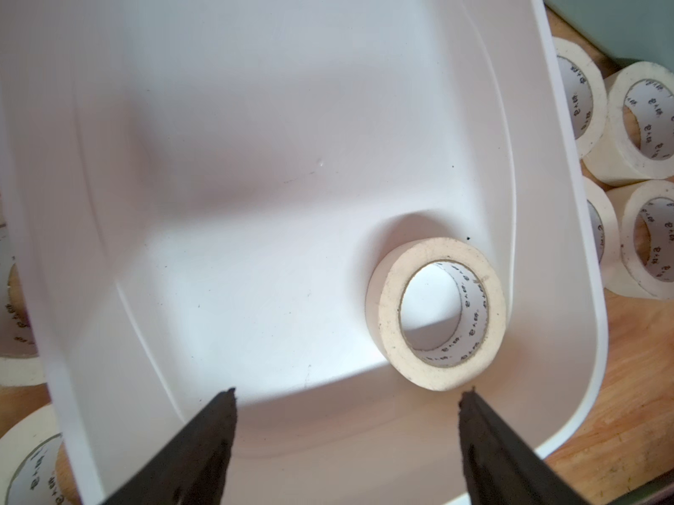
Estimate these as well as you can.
### Determine which of the tape roll at <441, 367> and the cream masking-tape roll at <657, 202> is closer to the gripper's fingertips and name it.
tape roll

### The cream masking-tape roll at <657, 202> is where the white storage box at <225, 148> has to end up. Which way does it move, left or right?
right

### Is the gripper's fingertip position short of the white storage box at <225, 148> after moving 10cm forward? Yes or no?
yes

### In the camera frame, which vertical direction should the end effector take to move away from the white storage box at <225, 148>: up or down?
down

